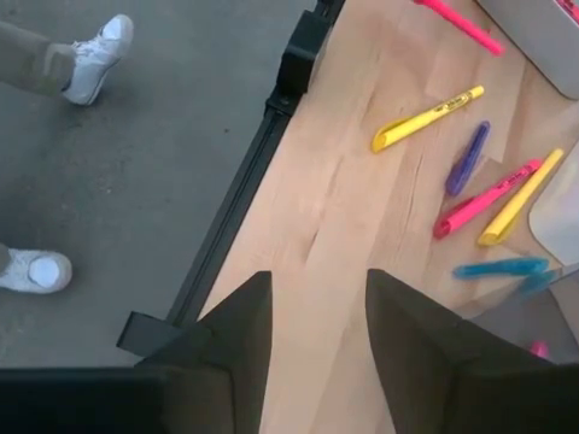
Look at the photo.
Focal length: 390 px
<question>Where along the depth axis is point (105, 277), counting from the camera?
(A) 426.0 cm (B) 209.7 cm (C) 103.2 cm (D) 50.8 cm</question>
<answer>(C) 103.2 cm</answer>
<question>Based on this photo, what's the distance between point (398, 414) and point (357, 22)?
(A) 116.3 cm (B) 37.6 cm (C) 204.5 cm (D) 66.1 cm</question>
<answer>(B) 37.6 cm</answer>
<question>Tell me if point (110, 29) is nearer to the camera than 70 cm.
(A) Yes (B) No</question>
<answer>(B) No</answer>
